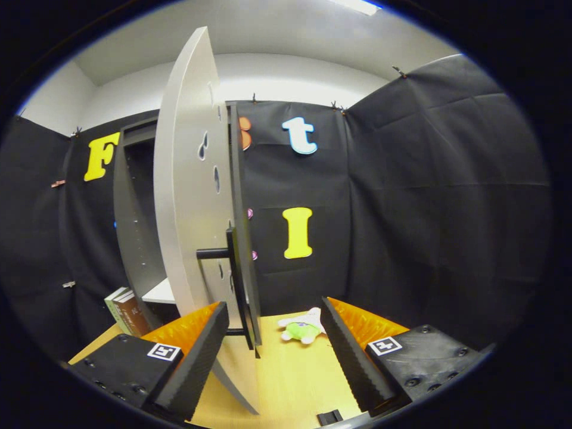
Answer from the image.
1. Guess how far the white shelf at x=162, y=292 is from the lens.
approx. 49.5 centimetres
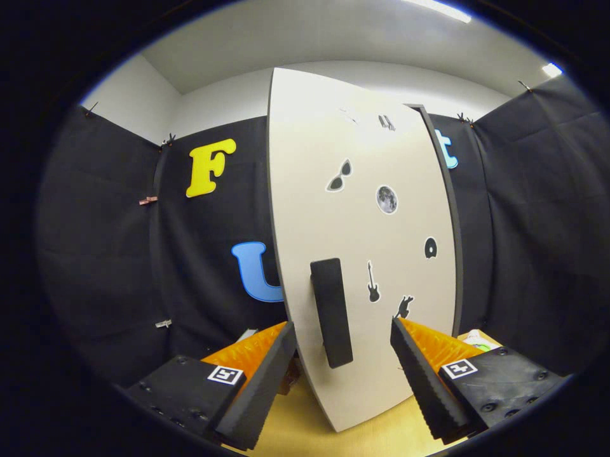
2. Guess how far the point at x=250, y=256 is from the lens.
approx. 76.9 centimetres
